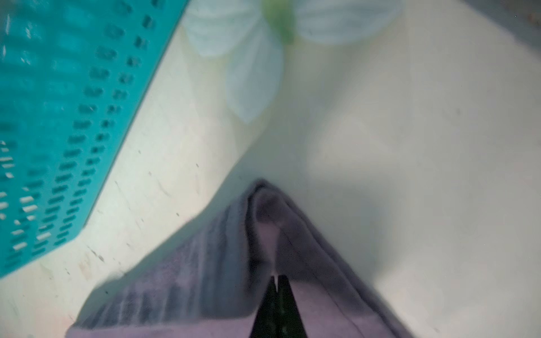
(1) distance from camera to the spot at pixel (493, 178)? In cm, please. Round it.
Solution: ~7 cm
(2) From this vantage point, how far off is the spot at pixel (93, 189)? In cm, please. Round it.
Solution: ~15 cm
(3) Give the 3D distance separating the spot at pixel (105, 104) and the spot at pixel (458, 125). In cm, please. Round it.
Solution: ~17 cm
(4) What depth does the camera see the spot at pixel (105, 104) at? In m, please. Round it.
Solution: ~0.11 m
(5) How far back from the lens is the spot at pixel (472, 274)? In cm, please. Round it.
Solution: ~7 cm
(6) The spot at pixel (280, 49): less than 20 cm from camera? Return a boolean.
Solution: true
